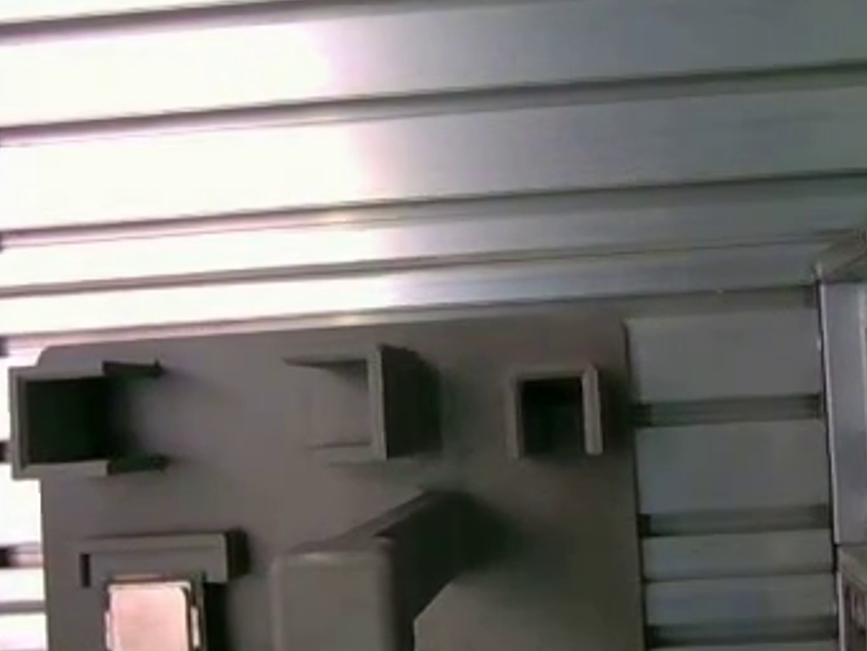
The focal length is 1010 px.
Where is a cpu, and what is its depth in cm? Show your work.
Position in the image: (153, 629)
Endpoints: (105, 629), (199, 629)
Span in the image = 199 − 105 = 94 px
Real span ≈ 3.4 cm
Depth = focal length × real span / span in the image = 1010 × 3.4 / 94 = 36.5 cm
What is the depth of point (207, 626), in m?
0.36
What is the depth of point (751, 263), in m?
0.37
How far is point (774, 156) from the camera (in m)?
0.37
